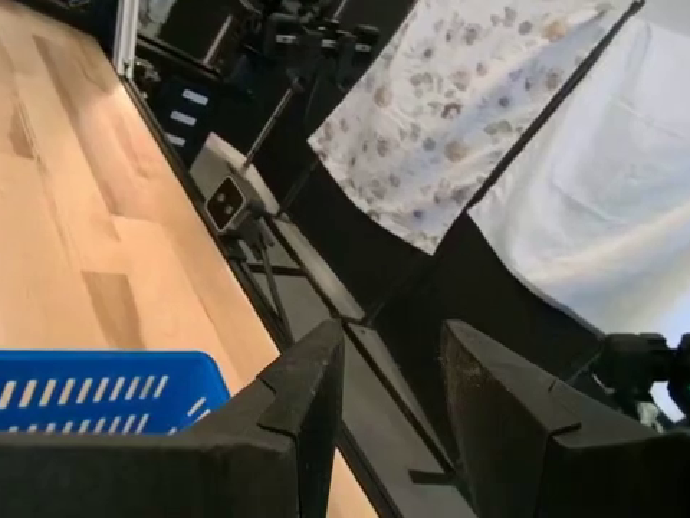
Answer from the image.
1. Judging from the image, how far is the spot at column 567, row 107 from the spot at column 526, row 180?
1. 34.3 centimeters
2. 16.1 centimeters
1
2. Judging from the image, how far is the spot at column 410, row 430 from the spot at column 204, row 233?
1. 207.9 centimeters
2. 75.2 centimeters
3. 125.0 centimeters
1
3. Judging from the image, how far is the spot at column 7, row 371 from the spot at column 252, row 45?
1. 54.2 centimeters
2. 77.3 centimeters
2
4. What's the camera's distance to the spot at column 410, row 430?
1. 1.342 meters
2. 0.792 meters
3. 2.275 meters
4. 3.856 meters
3
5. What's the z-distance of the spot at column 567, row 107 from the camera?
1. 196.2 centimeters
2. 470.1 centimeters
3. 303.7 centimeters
1
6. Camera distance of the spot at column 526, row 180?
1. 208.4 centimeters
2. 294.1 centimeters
1
